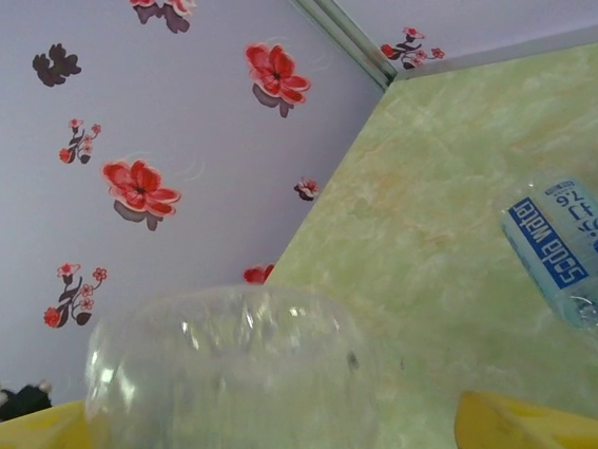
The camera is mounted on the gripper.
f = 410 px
The blue-labelled bottle seen at <556, 226> is positioned to the gripper's right.
Looking down the gripper's axis, the fingertips are behind the blue-labelled bottle seen at <556, 226> by 0.171 meters.
